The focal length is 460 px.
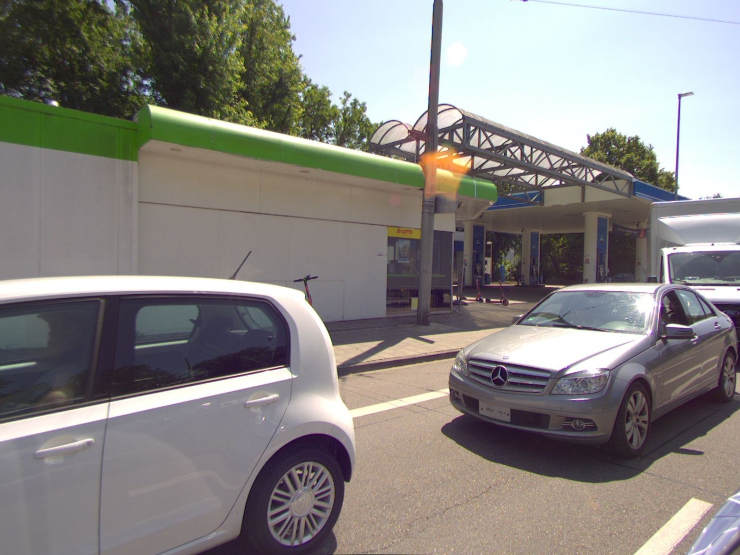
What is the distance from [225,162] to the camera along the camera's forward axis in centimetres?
933

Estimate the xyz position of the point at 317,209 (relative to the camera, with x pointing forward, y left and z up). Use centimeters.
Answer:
(1083, 124, 155)

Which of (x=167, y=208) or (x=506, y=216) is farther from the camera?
(x=506, y=216)

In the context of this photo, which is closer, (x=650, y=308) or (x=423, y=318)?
(x=650, y=308)

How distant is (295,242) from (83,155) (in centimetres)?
436

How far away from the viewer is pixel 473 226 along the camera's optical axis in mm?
33150

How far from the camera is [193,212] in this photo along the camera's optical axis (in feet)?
29.8

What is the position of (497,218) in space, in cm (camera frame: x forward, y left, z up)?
(3126, -872, 392)

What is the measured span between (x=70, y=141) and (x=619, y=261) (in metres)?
54.3

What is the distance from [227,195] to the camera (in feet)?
31.1

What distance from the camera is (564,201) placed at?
23.3 m

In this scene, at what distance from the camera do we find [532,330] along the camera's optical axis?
16.1 feet

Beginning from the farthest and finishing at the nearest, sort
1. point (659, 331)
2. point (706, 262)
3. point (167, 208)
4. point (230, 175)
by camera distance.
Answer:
point (706, 262), point (230, 175), point (167, 208), point (659, 331)

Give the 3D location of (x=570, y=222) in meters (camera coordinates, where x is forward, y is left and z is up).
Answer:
(33.67, -14.82, 3.89)

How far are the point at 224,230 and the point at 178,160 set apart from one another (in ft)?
5.09

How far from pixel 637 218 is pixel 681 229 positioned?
2273 cm

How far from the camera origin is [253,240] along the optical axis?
9903 millimetres

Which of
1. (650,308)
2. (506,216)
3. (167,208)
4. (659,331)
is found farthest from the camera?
(506,216)

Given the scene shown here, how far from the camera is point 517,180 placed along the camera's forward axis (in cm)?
2051

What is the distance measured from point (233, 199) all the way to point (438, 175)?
5.21 m

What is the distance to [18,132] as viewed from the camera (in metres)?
7.14

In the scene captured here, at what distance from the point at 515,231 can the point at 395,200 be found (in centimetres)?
3346

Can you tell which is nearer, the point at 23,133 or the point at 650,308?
the point at 650,308
